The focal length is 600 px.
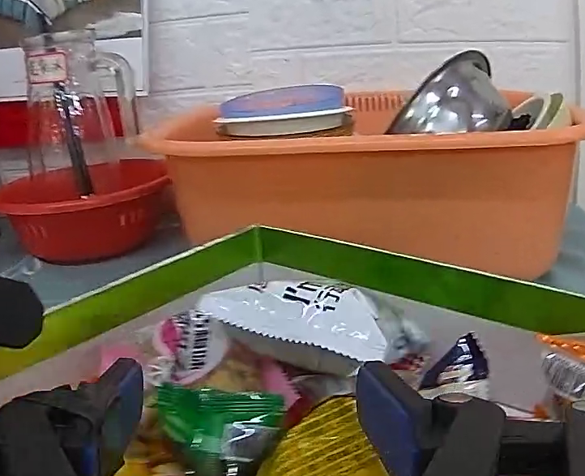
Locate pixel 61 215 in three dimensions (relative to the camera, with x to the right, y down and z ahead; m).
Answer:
(-0.196, -0.019, 0.486)

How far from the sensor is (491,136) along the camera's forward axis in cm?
33.3

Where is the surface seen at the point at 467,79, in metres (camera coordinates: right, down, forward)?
(0.114, -0.102, 0.369)

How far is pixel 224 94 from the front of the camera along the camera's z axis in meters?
0.62

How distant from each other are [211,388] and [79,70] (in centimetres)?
39.3

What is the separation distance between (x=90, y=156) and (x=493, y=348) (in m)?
0.43

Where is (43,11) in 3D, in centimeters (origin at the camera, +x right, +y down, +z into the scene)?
(-26.3, -24.1, 57.2)

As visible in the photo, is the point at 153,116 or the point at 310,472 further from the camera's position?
the point at 153,116

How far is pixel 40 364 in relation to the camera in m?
0.26

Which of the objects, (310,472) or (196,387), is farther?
(196,387)

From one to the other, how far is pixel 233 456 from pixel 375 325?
80 mm

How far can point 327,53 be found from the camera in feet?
1.95

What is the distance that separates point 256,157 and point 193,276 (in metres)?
0.08

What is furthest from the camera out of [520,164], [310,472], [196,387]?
[520,164]

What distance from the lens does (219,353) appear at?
24.5cm

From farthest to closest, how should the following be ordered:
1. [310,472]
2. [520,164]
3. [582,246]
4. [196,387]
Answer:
[582,246] > [520,164] > [196,387] > [310,472]

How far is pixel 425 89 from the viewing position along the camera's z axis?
36.2 centimetres

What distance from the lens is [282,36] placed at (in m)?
0.59

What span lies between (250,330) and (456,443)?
173 mm

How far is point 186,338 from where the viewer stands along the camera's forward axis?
0.25 metres

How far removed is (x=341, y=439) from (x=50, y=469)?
126 mm

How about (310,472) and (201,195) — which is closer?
(310,472)

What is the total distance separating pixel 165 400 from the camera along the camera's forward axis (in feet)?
0.69
